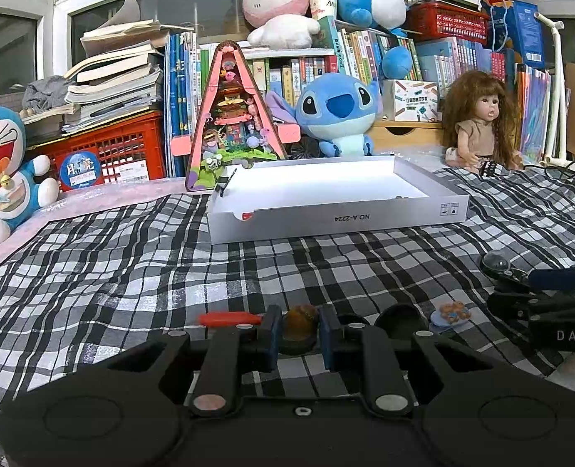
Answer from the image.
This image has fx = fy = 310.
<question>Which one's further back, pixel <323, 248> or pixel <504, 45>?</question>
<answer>pixel <504, 45></answer>
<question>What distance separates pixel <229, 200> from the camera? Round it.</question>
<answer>42cm</answer>
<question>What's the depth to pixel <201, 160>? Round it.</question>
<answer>51cm</answer>
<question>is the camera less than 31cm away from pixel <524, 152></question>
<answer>no</answer>
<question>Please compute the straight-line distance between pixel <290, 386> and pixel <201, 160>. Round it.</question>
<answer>43cm</answer>
